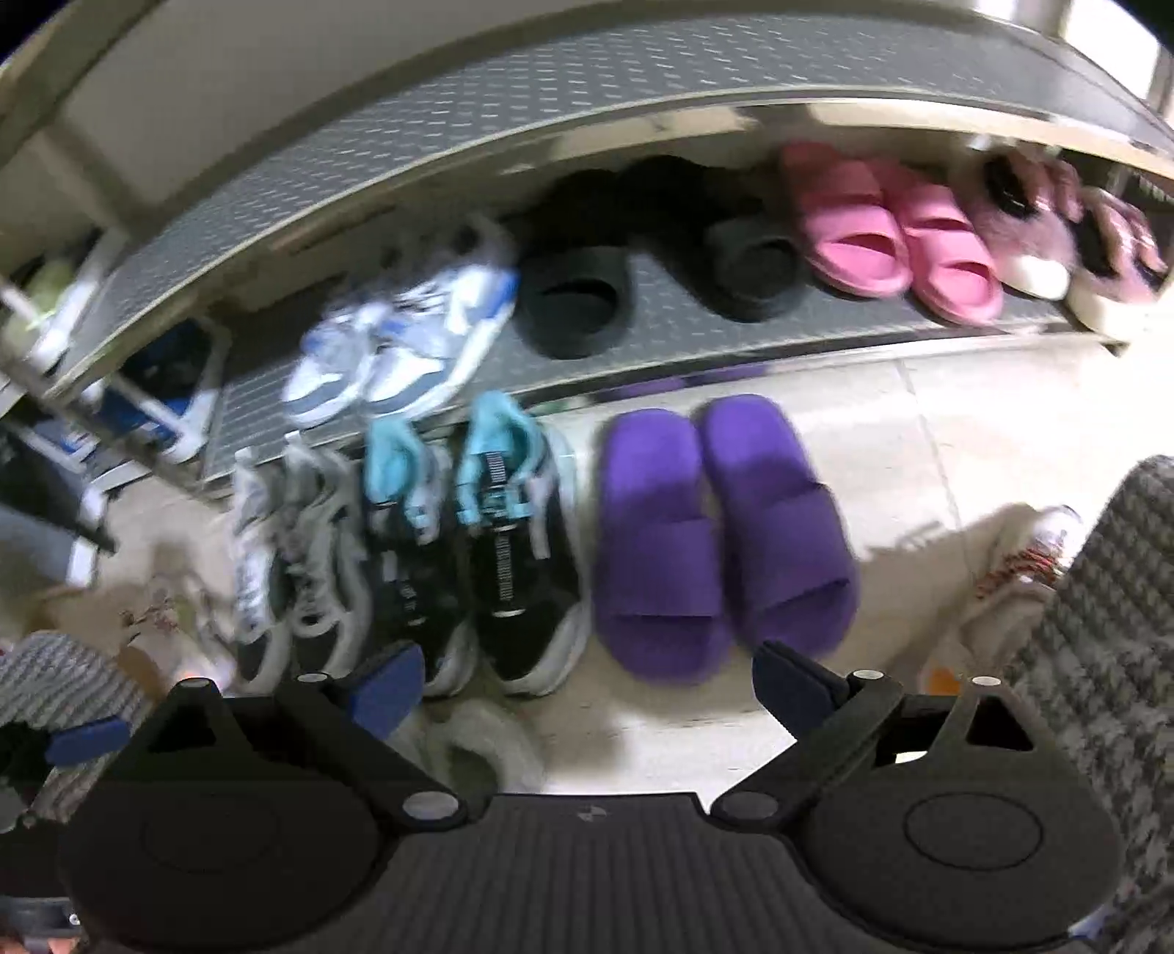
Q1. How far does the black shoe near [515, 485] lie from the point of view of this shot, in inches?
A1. 16.7 inches

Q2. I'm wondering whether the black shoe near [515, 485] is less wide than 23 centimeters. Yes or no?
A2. yes

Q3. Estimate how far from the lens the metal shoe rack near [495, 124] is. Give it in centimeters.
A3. 26.7 centimeters

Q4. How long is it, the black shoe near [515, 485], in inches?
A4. 9.7 inches

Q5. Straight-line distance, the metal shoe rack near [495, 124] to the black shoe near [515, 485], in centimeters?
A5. 26.7 centimeters

